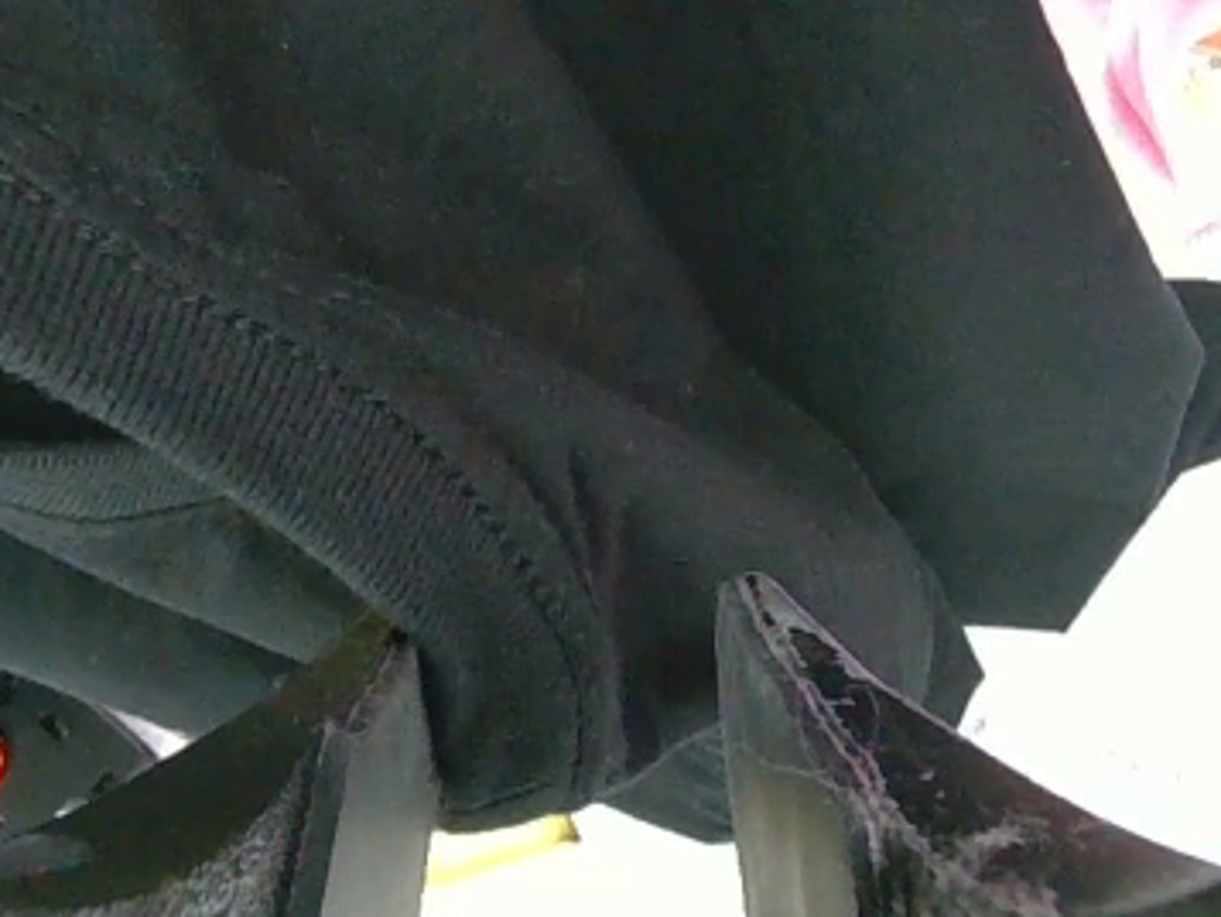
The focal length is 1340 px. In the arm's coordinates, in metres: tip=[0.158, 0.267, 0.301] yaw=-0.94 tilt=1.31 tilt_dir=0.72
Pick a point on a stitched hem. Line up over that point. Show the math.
Stitched hem: at (340, 463)
Spot straight below the gripper: (584, 610)
Gap right in the image ≈ -0.004 m
Gap up in the image ≈ -0.001 m
Image right, in the arm's axes = (cos(yaw), sin(yaw)) = (cos(-0.94), sin(-0.94)) = (0.590, -0.808)
Image up, in the arm's axes = (-sin(yaw), cos(yaw)) = (0.808, 0.590)
Move = gap right * image right + gap up * image up = -0.004 * (0.590, -0.808) + (-0.001) * (0.808, 0.590) = (-0.003, 0.003) m
New position = tip + move = (0.158, 0.267) + (-0.003, 0.003) = (0.155, 0.270) m
Length of the move = sqrt((-0.003)^2 + 0.003^2) = 0.004 m
Lined up already (within 0.02 m)? 0.004 < 0.02, so yes
